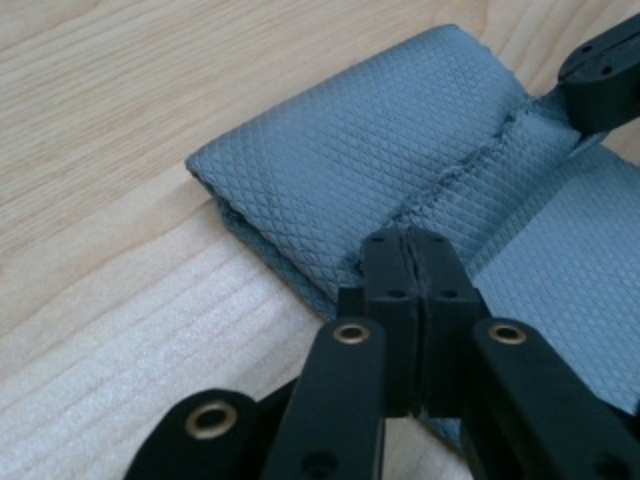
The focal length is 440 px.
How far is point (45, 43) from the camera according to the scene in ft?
0.56

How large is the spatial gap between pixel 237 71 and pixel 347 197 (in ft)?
0.30

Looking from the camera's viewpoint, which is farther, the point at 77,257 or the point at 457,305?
the point at 77,257

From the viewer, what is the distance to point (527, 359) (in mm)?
61

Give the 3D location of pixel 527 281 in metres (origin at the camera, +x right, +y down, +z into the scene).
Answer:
(0.054, 0.011, 0.108)

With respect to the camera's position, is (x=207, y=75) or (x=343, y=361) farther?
(x=207, y=75)

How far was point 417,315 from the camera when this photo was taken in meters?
0.08

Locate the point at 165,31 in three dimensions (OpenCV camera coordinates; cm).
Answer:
(-6.0, -8.2, 17.7)

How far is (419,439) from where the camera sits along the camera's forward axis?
3.90 inches

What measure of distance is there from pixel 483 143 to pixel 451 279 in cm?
5.6

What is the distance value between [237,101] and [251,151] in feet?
0.20

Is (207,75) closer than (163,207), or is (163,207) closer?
(163,207)

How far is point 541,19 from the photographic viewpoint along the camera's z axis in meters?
0.20

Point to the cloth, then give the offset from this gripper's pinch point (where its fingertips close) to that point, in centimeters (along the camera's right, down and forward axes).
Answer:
(357, 169), offset (-1.1, -2.5, -0.4)

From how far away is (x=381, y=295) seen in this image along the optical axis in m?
0.08

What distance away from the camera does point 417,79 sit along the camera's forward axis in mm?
129

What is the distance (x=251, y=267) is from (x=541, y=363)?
0.08 meters

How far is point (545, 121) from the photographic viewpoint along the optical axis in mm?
117
